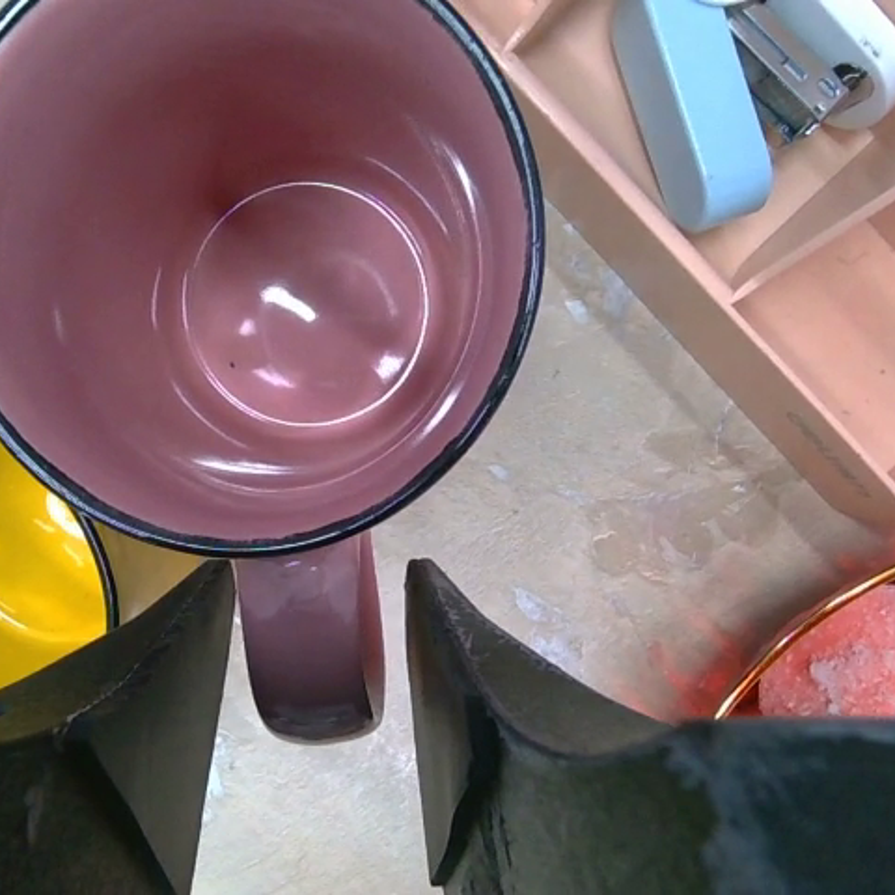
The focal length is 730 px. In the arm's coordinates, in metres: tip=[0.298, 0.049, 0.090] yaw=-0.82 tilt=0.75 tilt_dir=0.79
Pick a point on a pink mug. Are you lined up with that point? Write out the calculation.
Pink mug: at (234, 232)
Where the gripper would land if lowered straight down: (318, 575)
Gap right in the image ≈ -0.015 m
Gap up in the image ≈ 0.067 m
Image right, in the arm's axes = (cos(yaw), sin(yaw)) = (cos(-0.82), sin(-0.82)) = (0.682, -0.731)
Image up, in the arm's axes = (-sin(yaw), cos(yaw)) = (0.731, 0.682)
Move = gap right * image right + gap up * image up = -0.015 * (0.682, -0.731) + 0.067 * (0.731, 0.682) = (0.039, 0.057) m
Goal = tip + move = (0.298, 0.049) + (0.039, 0.057) = (0.337, 0.106) m
Length of the move = sqrt(0.039^2 + 0.057^2) = 0.069 m
Lined up (within 0.02 m)? 0.069 >= 0.02, so no
